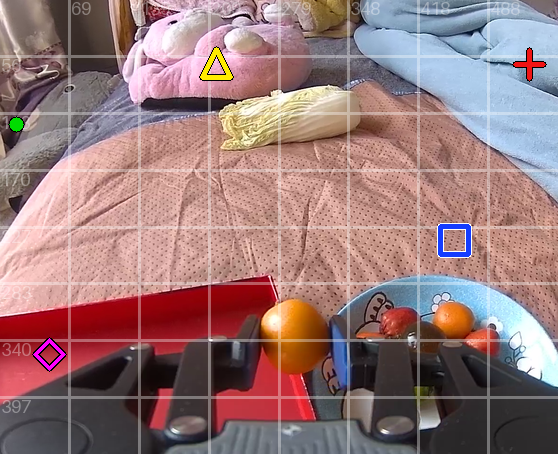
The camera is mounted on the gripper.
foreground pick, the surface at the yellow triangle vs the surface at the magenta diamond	The surface at the magenta diamond.
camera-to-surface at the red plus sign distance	439 millimeters.
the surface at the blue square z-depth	340 millimeters.
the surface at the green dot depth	1040 millimeters.
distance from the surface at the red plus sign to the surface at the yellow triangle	541 millimeters.
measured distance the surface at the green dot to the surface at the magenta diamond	1222 millimeters.
